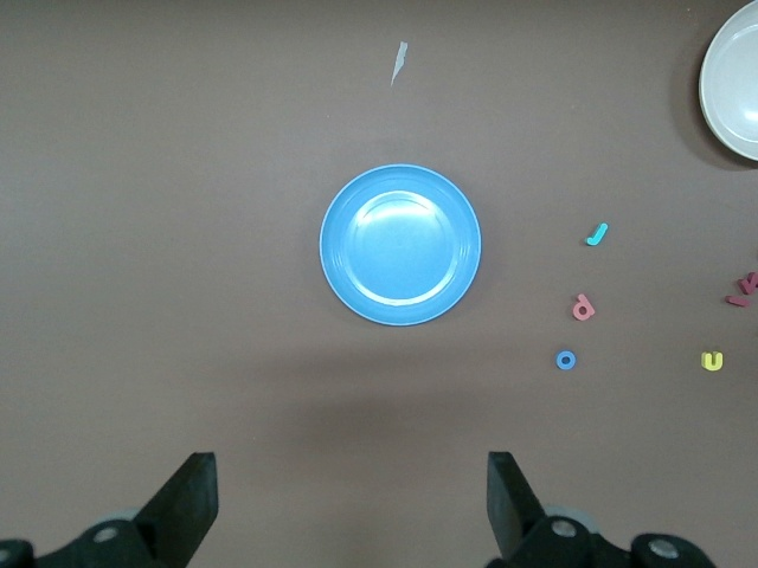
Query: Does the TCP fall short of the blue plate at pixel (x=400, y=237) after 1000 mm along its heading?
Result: No
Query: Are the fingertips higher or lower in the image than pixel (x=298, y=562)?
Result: Higher
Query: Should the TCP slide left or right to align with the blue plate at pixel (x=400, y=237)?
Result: Right
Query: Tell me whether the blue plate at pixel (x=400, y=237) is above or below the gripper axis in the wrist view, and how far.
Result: 91 mm up
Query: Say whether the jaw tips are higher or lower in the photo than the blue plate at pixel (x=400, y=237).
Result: Lower
